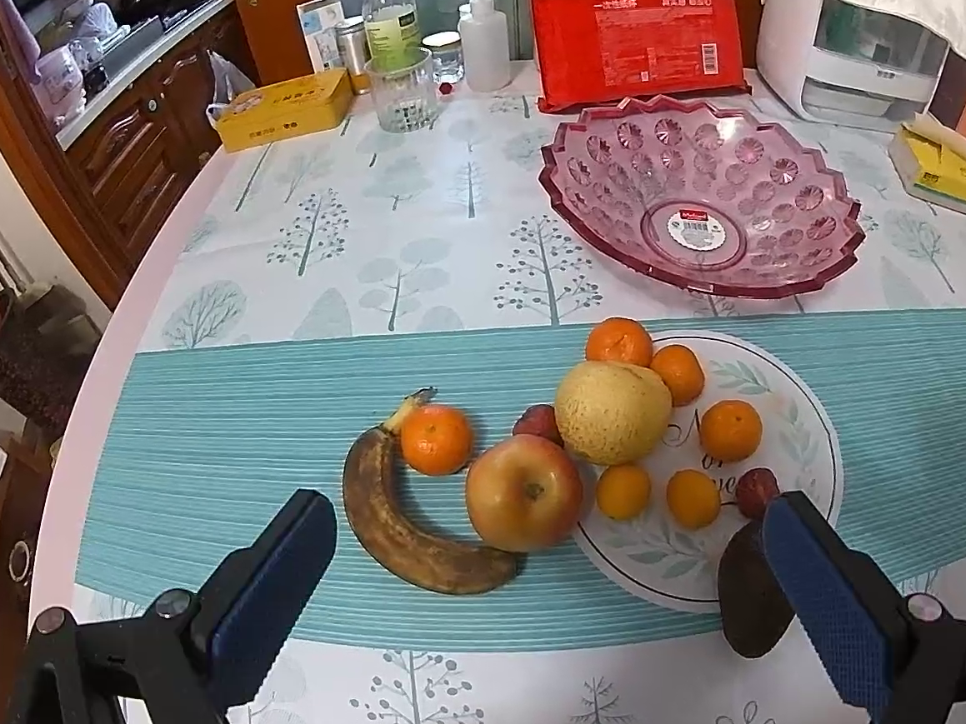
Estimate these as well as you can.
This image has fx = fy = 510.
Query: In this image, is the tangerine at (x=437, y=434) narrower than 3 inches? (yes/no)
Result: yes
Query: In this image, is the red-yellow apple at (x=521, y=491) narrower than 3 inches? (yes/no)
Result: yes
Query: between the red-yellow apple at (x=521, y=491) and the tangerine at (x=437, y=434) which is further from camera
Result: the tangerine
Query: closest to cam between the brown banana at (x=442, y=566) and the yellow box at (x=312, y=103)?
Result: the brown banana
Query: How far away does the small dark red fruit at (x=757, y=486) sit from the point where this was shot? Measure in inches. A rough figure will do.
Result: 11 inches
